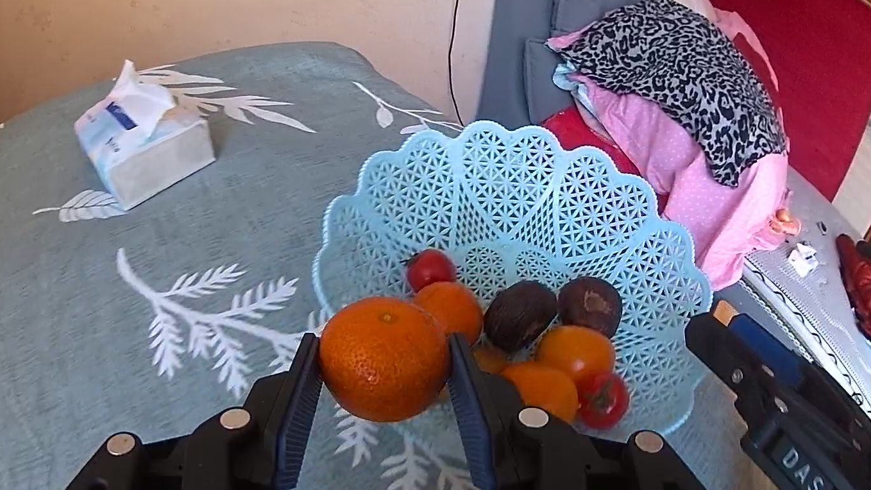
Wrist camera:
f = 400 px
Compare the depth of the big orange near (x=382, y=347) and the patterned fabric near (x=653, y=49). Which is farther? The patterned fabric.
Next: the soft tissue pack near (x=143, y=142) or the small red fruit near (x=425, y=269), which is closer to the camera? The small red fruit.
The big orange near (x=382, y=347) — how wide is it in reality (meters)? Around 0.036 m.
